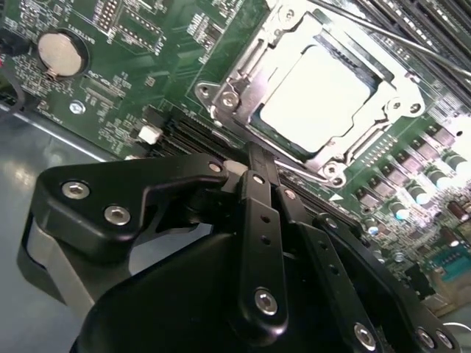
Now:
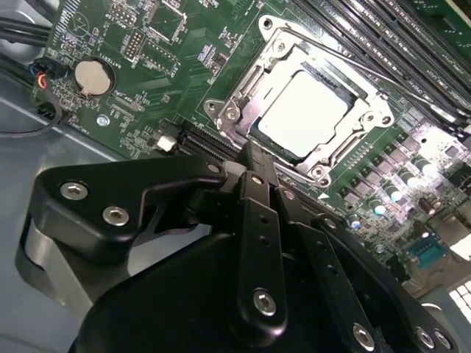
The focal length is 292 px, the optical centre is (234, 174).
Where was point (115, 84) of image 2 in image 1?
[88, 63]
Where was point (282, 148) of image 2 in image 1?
[288, 142]
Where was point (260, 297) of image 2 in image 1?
on the gripper
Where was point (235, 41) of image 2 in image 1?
[233, 9]
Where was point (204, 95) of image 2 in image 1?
[196, 77]
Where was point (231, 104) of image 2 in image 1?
[228, 88]
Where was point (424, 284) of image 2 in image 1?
[450, 300]
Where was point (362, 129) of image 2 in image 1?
[386, 119]
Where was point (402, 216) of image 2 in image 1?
[427, 221]
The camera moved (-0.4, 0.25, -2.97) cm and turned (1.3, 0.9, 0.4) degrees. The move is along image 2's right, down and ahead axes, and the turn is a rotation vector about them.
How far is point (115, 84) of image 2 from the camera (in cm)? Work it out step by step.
In image 1: (88, 63)
Lens distortion: small
Corrected for the turn = (88, 63) rotated by (-1.3, -0.9, -0.4) degrees = (83, 71)
Disparity in x = 83 - 115 = -32 px
Pixels from centre = 83 - 234 = -151 px
Depth = (focal length × move right - pixels from centre × move ahead) / disparity = (292 × (-0.4) - (-151) × (-2.97)) / (-32) = (-116.8 - 448.47) / (-32) = -565.27 / (-32) = 17.7 cm
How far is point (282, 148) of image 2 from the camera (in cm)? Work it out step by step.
In image 1: (288, 142)
Lens distortion: small
Corrected for the turn = (288, 142) rotated by (-1.3, -0.9, -0.4) degrees = (283, 148)
Disparity in x = 283 - 282 = 1 px, too small to triangulate
Depth ≈ 19.3 cm
